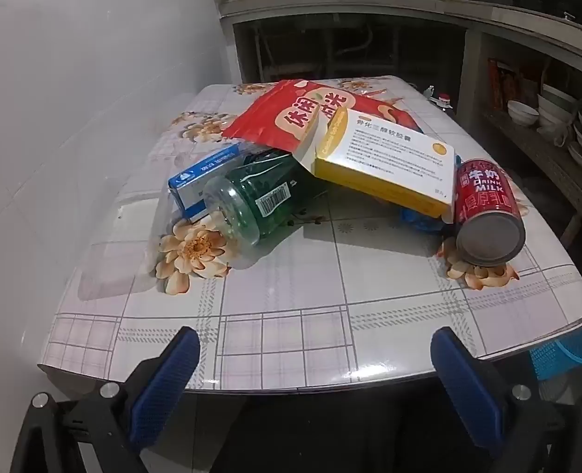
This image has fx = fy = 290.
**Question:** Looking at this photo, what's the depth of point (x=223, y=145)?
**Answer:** ~0.440 metres

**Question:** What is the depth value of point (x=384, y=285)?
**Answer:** ~0.217 metres

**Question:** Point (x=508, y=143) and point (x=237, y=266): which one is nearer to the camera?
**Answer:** point (x=237, y=266)

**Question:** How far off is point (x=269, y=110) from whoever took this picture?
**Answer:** ~0.287 metres

